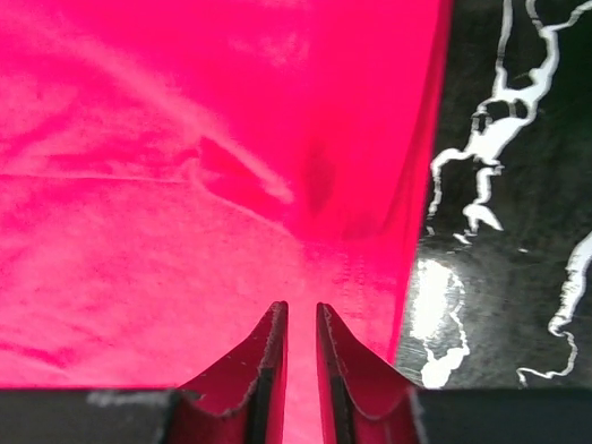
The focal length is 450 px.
the pink cloth at x=173, y=155 along-axis distance ahead of gripper: 2.6 in
the pink cloth at x=173, y=155 left/right of gripper: left
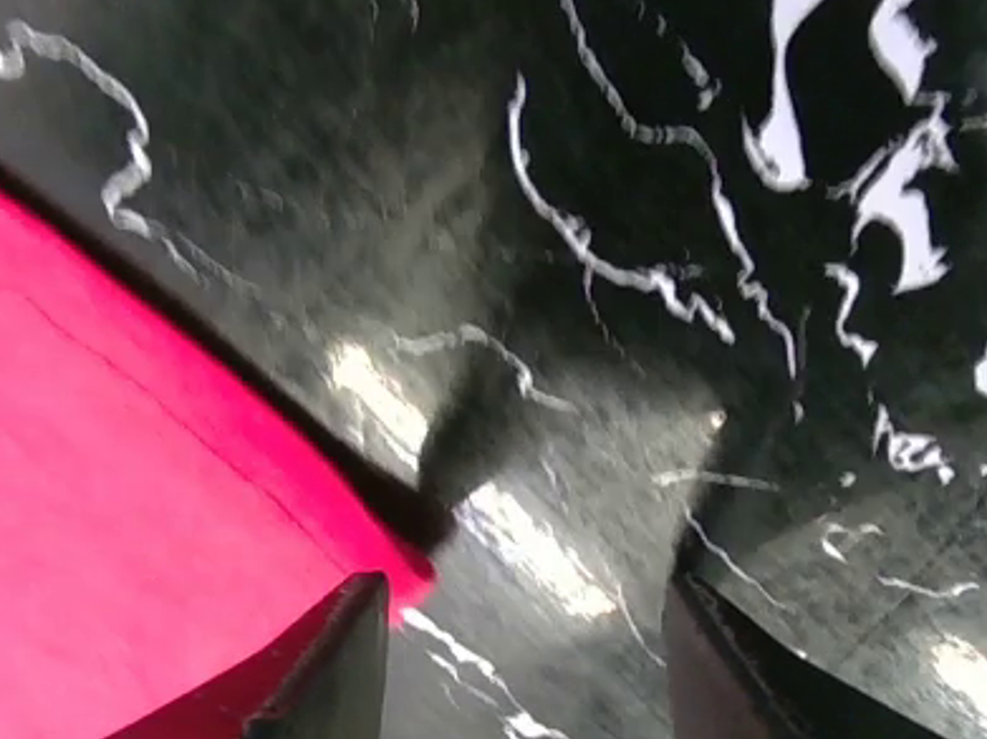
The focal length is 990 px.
the pink cloth at x=11, y=518 along-axis distance ahead of gripper: 1.1 in
the pink cloth at x=11, y=518 left/right of gripper: left
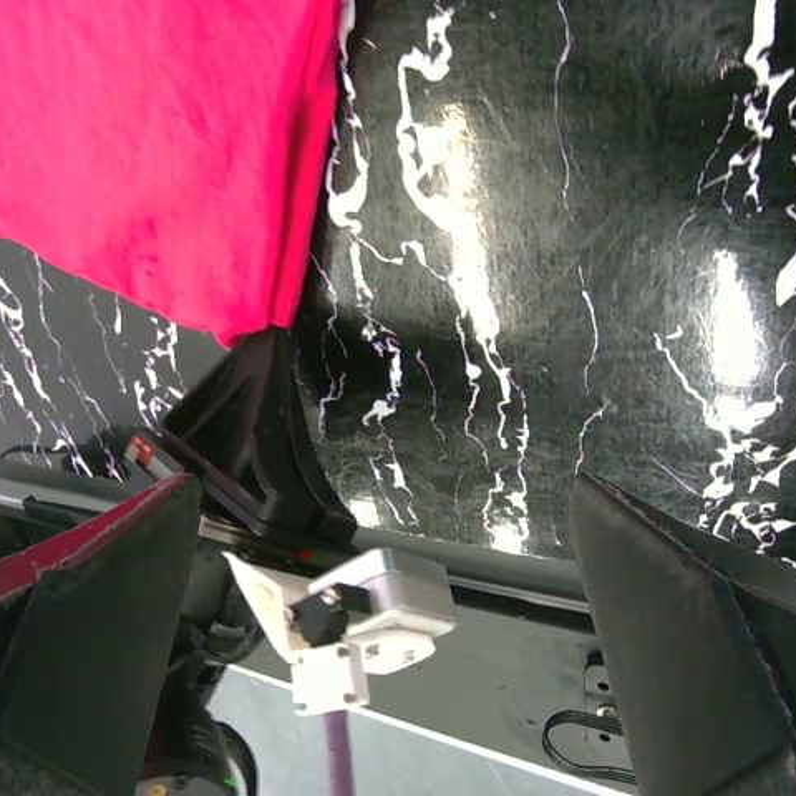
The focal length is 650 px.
the pink cloth at x=138, y=140 along-axis distance ahead of gripper: 7.5 in
the pink cloth at x=138, y=140 left/right of gripper: left
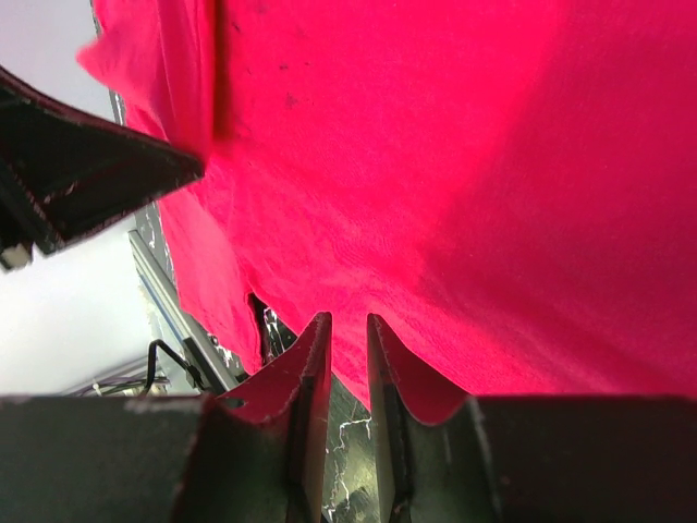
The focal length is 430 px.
the pink cloth at x=468, y=171 along-axis distance ahead of gripper: 0.9 in
the pink cloth at x=468, y=171 left/right of gripper: right
